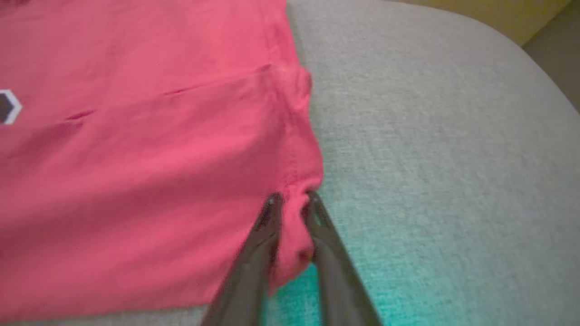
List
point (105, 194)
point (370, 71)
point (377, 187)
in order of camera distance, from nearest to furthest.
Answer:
1. point (105, 194)
2. point (377, 187)
3. point (370, 71)

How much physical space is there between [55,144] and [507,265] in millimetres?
211

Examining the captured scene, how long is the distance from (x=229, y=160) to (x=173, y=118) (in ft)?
0.107

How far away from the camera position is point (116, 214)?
84 millimetres

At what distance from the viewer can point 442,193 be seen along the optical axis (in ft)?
0.371

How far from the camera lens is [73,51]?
0.119m

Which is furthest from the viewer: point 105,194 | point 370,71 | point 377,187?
point 370,71

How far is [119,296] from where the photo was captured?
0.076 m

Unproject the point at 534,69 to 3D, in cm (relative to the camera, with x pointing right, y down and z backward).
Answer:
(23.5, -10.8, -20.1)

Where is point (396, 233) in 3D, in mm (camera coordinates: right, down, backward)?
(48, 24, -101)

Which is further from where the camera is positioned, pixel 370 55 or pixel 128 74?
pixel 370 55

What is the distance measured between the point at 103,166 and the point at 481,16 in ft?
1.597

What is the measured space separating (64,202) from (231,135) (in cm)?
6.7

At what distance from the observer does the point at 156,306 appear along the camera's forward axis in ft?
0.255

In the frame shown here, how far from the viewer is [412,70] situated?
15.3cm

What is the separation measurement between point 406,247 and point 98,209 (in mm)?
126

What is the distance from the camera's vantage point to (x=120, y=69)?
11.5cm

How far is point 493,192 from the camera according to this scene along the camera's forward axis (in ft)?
0.389

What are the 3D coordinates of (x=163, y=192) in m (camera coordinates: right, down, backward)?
(-0.050, 0.004, -0.087)

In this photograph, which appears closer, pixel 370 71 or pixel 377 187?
pixel 377 187

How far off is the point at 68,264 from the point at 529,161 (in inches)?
9.47

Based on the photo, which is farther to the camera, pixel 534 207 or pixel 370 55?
pixel 370 55

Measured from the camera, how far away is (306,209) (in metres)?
0.087
